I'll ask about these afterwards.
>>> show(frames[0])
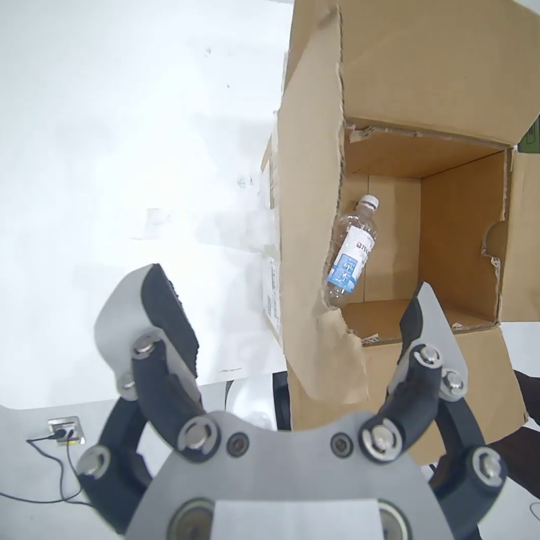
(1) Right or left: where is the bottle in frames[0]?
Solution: right
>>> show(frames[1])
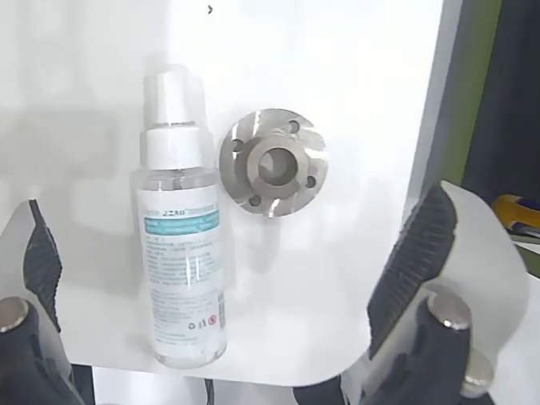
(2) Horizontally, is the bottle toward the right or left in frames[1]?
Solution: left
